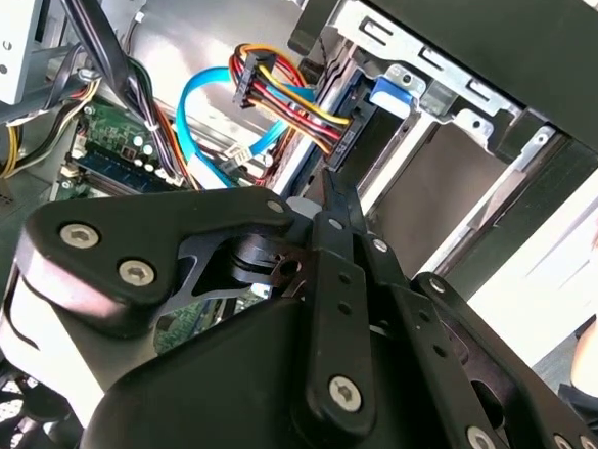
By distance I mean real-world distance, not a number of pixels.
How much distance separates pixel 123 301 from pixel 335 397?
0.037 metres

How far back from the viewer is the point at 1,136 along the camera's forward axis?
339mm

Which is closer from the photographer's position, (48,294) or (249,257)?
(48,294)

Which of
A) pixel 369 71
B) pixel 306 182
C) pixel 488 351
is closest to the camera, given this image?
pixel 488 351

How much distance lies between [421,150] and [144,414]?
0.997ft

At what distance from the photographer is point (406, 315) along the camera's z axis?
9.1 centimetres

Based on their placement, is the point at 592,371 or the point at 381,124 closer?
the point at 381,124

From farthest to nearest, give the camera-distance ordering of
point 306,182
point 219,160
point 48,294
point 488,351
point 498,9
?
point 219,160, point 306,182, point 498,9, point 488,351, point 48,294

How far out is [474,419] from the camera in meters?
0.070

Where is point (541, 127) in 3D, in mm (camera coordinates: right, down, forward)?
(96, -38, 158)

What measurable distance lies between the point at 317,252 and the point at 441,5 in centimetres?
9.8

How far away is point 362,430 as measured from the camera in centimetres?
6.0

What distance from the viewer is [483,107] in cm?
15.4

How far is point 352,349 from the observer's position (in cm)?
7.3

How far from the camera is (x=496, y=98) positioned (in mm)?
152

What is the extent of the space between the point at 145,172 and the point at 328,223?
25.1cm

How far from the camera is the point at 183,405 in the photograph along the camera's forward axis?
0.058 m

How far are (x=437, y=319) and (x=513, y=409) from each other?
0.025 m

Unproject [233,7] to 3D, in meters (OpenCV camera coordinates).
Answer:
(-0.047, -0.157, 0.291)

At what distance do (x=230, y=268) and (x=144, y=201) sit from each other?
0.104 feet

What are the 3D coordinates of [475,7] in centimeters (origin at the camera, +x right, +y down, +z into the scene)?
(6.0, -7.3, 13.5)

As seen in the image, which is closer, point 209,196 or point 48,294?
point 48,294

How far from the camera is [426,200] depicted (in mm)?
268
